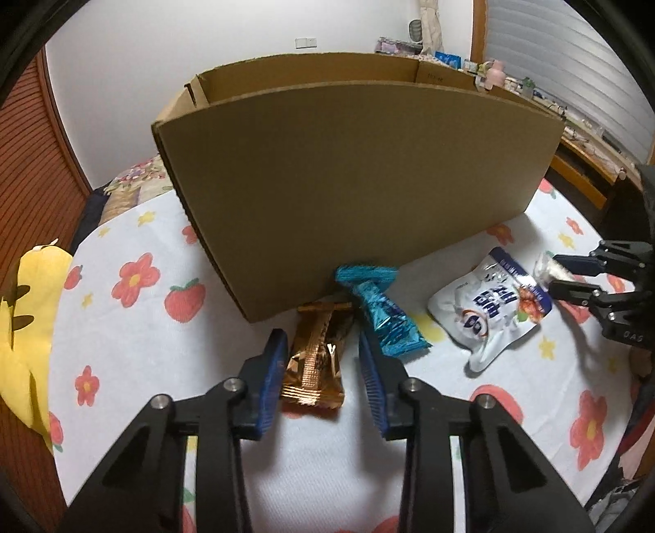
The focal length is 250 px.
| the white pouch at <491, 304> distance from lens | 12.8 cm |
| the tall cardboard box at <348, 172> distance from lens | 9.0 cm |
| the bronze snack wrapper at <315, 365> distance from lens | 11.4 cm |
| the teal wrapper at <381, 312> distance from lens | 12.9 cm |
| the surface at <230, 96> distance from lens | 21.4 cm |
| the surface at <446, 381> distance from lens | 12.1 cm |
